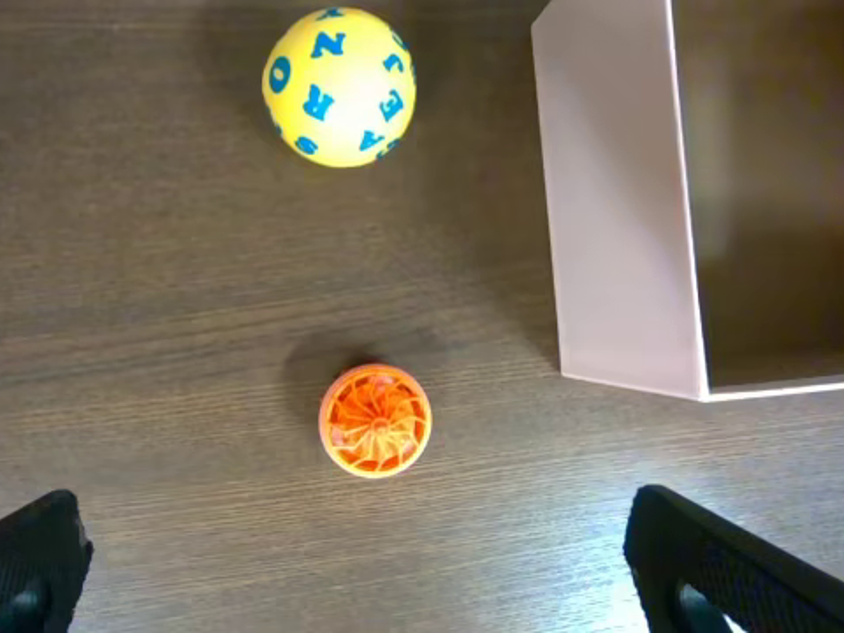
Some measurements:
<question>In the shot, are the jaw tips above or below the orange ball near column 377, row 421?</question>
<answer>Below</answer>
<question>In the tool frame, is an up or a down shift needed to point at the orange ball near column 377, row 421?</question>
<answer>Down</answer>
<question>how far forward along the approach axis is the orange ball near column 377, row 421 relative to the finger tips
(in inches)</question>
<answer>Approximately 5.5 in</answer>
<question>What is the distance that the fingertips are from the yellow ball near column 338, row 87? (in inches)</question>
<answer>Approximately 7.1 in</answer>
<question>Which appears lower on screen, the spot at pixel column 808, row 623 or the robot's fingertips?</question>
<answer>The spot at pixel column 808, row 623</answer>
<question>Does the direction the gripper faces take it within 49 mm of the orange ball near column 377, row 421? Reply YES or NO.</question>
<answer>NO</answer>
